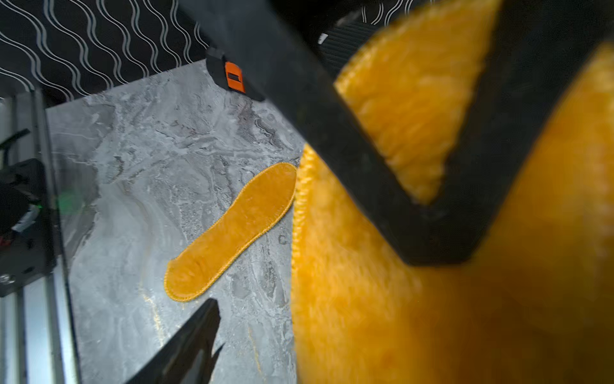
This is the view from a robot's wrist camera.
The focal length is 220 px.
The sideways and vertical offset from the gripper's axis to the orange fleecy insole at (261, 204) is 5.7 centimeters left and 7.7 centimeters down.
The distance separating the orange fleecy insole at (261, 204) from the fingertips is 23.4 centimeters.
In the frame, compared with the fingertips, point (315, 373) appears lower.
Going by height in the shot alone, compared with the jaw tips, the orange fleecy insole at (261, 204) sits higher.
